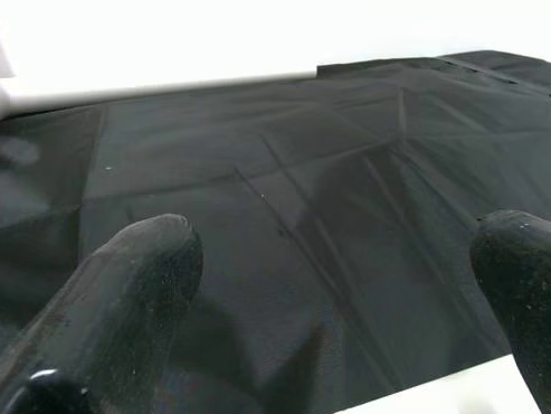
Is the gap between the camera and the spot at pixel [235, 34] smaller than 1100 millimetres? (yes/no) Yes
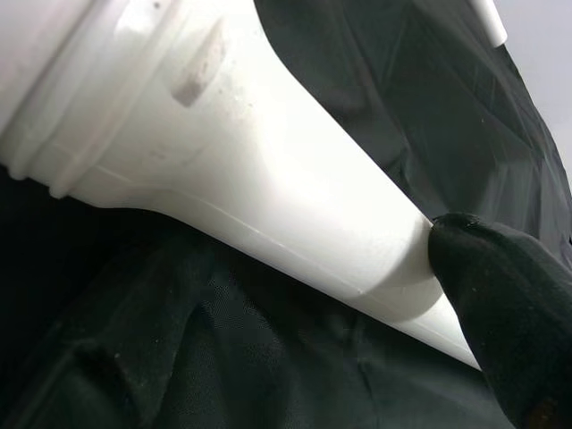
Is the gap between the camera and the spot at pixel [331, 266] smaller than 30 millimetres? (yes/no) No
